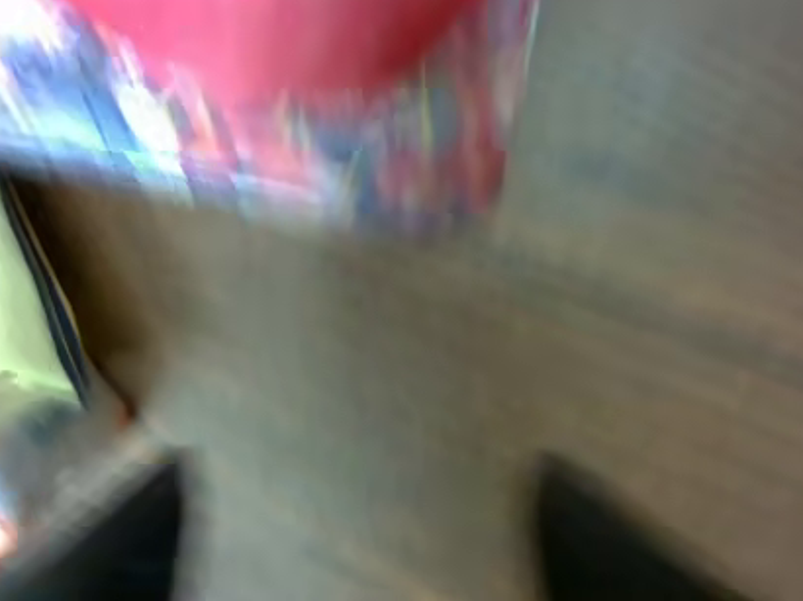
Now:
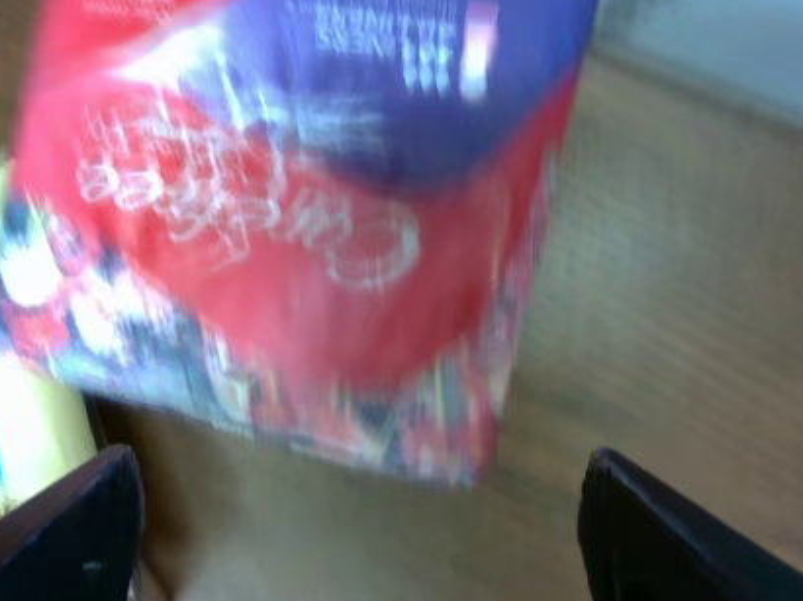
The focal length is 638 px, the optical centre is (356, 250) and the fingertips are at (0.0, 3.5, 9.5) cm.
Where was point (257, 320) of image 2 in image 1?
[174, 21]
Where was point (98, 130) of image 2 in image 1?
out of view
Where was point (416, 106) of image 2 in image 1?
out of view
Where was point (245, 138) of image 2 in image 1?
out of view
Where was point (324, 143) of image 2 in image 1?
out of view
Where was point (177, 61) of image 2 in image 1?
out of view
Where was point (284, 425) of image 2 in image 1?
[225, 169]
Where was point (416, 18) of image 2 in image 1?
out of view
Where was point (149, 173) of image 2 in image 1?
out of view
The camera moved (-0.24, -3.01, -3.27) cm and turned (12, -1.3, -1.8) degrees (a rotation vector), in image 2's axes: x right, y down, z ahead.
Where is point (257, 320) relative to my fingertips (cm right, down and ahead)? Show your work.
Same point in image 1: (174, 21)
Lens distortion: small
Without the rotation = (174, 21) rotated by (-12, 1.3, 1.8) degrees = (203, 159)
Disparity in y = 159 - 320 = -161 px
Pixels from centre = 159 - 250 = -91 px
Depth = (focal length · move down - pixels from centre · move ahead) / disparity = (638 · (-3.01) - (-91) · (-3.27)) / (-161) = (-1920.38 - 297.57) / (-161) = -2217.95 / (-161) = 13.8 cm
Right of the camera = (x - centre x) · depth / focal length = (257 - 356) · 13.8 / 638 = -2.1 cm
Down from the camera = (y - centre y) · depth / focal length = (320 - 250) · 13.8 / 638 = 1.5 cm
From the fingertips = (right, down, depth) - fingertips = (-2.1, 1.5, 13.8) - (0.0, 3.5, 9.5) = (-2.1, -2.0, 4.3) cm
If I closed now, would that point be between the fingertips? no
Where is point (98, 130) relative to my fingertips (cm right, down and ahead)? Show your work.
Same point in image 1: out of view, so can't triangulate
Depth ≈ 13.7 cm
Right of the camera = (x - centre x) · depth / focal length = (98 - 356) · 13.7 / 638 = -5.5 cm
Down from the camera = (y - centre y) · depth / focal length = (130 - 250) · 13.7 / 638 = -2.6 cm
From the fingertips = (right, down, depth) - fingertips = (-5.5, -2.6, 13.7) - (0.0, 3.5, 9.5) = (-5.5, -6.1, 4.2) cm
If I closed now, would that point be between the fingertips? no
